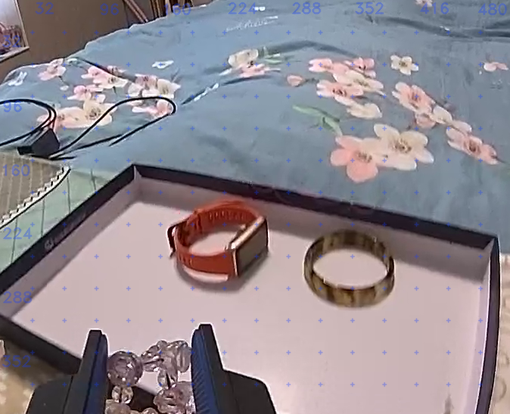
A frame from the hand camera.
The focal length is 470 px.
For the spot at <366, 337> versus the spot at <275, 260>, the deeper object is the spot at <275, 260>.
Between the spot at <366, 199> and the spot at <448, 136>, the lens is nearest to the spot at <366, 199>.
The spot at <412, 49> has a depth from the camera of 951mm.
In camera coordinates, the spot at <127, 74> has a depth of 1060mm.
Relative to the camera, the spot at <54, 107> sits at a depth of 885mm.
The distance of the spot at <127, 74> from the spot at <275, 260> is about 875mm.
